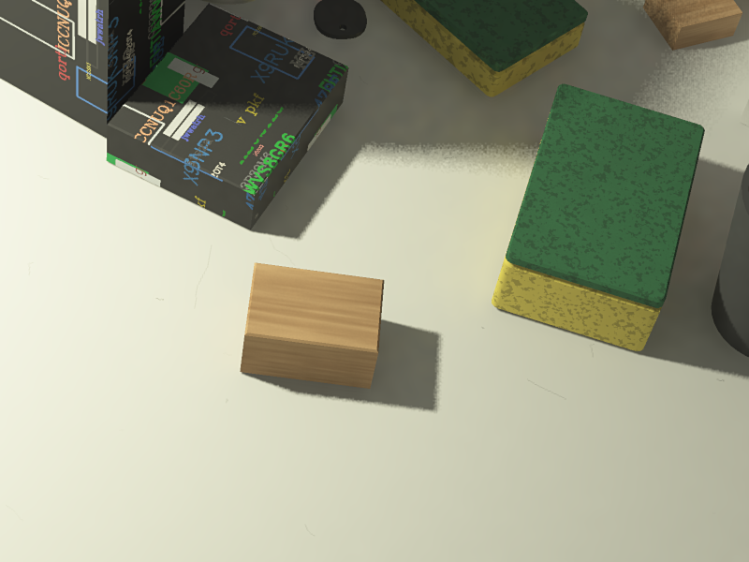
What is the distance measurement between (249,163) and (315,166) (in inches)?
1.91

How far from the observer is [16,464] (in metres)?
0.715

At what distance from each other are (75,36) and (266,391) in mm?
180

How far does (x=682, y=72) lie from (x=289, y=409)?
292 millimetres

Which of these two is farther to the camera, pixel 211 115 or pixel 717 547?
pixel 211 115

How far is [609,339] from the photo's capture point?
30.95 inches

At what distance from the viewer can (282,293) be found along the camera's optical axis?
2.450 feet

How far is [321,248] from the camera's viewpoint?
0.801 metres

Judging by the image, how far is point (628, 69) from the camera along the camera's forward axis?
2.935 feet

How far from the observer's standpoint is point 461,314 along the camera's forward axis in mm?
789

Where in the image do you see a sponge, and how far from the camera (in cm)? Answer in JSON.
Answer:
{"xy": [600, 218], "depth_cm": 78.0}

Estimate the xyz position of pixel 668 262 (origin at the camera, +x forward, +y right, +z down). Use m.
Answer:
(0.770, 0.128, -0.008)

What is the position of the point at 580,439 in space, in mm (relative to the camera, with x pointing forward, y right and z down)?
(758, 89, 68)

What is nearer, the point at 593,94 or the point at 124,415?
the point at 124,415

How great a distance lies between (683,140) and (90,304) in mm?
281

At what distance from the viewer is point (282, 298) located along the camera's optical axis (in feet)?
2.446

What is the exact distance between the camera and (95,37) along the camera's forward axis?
774mm

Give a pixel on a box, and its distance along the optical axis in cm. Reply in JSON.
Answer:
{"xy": [227, 115], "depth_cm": 80.5}

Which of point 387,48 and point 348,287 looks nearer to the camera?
point 348,287
